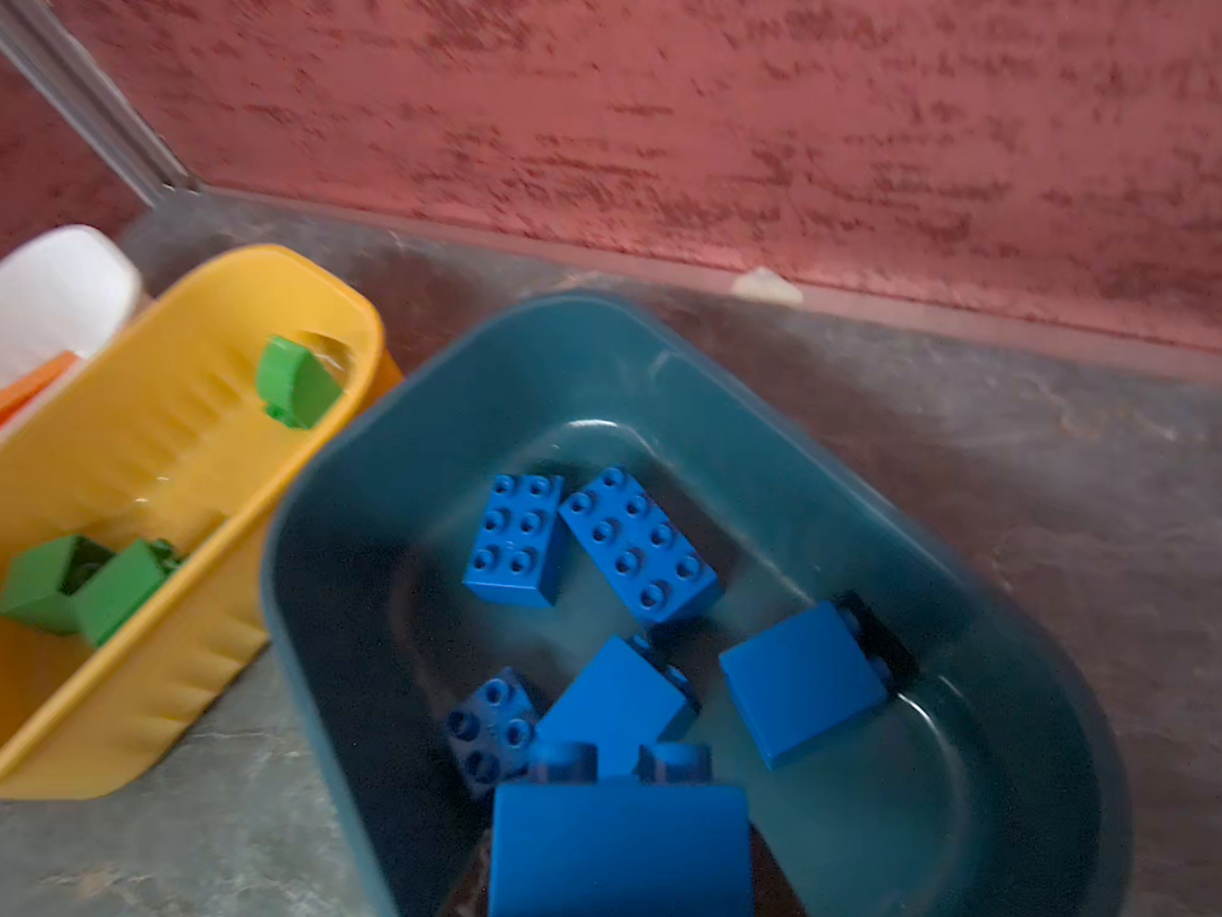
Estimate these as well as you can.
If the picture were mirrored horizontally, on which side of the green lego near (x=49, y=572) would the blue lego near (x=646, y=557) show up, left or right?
left
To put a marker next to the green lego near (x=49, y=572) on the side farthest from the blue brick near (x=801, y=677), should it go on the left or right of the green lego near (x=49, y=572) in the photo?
left
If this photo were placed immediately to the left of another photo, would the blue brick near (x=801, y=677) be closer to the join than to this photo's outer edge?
yes
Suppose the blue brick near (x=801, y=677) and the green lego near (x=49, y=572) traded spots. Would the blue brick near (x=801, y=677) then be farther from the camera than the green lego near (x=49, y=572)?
yes
